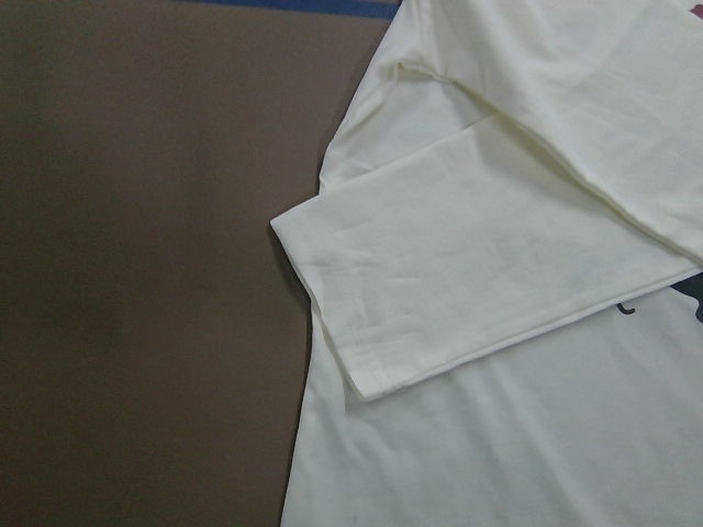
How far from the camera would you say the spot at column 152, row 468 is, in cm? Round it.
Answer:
Approx. 27cm
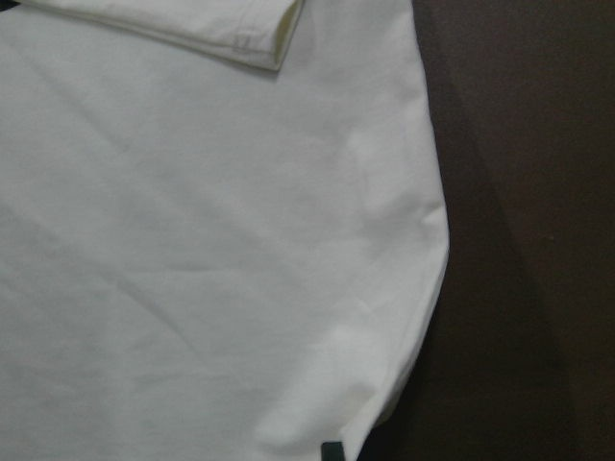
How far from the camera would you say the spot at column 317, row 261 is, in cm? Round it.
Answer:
Approx. 20cm
